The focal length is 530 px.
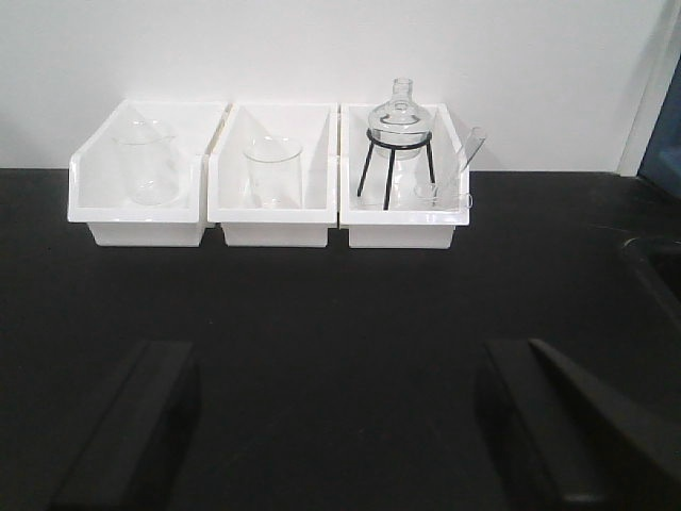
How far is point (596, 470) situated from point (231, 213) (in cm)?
56.6

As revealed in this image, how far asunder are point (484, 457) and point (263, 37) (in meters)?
0.58

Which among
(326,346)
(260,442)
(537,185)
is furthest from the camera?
(537,185)

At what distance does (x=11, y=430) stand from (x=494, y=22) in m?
0.71

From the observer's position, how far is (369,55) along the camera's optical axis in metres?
0.73

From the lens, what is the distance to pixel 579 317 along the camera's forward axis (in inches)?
22.38

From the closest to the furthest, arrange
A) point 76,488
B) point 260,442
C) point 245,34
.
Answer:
point 76,488, point 260,442, point 245,34

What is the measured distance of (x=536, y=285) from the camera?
2.001 feet

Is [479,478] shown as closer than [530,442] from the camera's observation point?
No

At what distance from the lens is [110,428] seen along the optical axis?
0.09m

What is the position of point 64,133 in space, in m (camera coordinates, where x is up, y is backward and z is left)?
(0.157, -0.801, 0.417)

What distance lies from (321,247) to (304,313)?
0.12m

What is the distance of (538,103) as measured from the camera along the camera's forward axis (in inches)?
30.49

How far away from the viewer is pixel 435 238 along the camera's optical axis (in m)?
0.65

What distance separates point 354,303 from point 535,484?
50.2 cm

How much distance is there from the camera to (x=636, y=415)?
0.272 ft

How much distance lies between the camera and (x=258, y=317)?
1.849ft

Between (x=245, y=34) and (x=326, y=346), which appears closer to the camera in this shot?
(x=326, y=346)

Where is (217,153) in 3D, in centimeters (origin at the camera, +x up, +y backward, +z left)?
(10.1, -63.5, 14.8)

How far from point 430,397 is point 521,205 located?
376 mm

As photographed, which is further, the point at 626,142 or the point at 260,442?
the point at 626,142

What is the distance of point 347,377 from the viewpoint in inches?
19.65

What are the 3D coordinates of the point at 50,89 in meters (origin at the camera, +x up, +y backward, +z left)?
(0.212, -0.761, 0.417)
